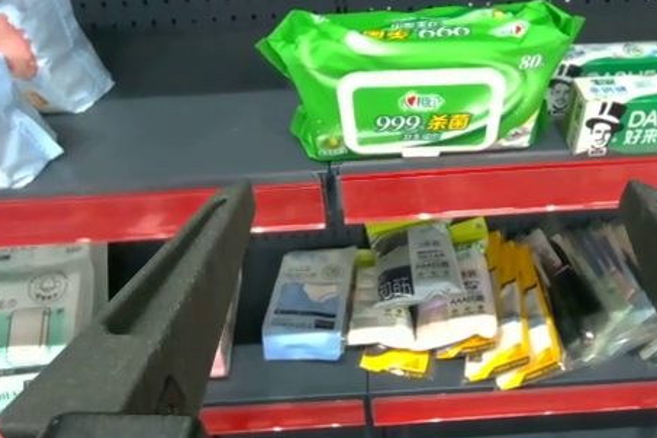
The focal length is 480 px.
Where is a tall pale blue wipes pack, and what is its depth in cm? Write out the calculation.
Position in the image: (305, 316)
Endpoints: (300, 358), (314, 252)
Span in pixels = √((314 − 300)² + (358 − 252)²) = 107 px
Actual span ≈ 17.1 cm
Distance from the camera = focal length × actual span / span in pixels = 480 × 17.1 / 107 = 76.7 cm
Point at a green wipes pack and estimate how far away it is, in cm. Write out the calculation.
Position in the image: (421, 83)
Endpoints: (419, 12), (425, 156)
Span in pixels = √((425 − 419)² + (156 − 12)²) = 144 px
Actual span ≈ 10.4 cm
Distance from the camera = focal length × actual span / span in pixels = 480 × 10.4 / 144 = 34.7 cm
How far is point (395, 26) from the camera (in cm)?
33.9
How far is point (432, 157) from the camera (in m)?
0.380
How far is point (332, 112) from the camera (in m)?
0.348
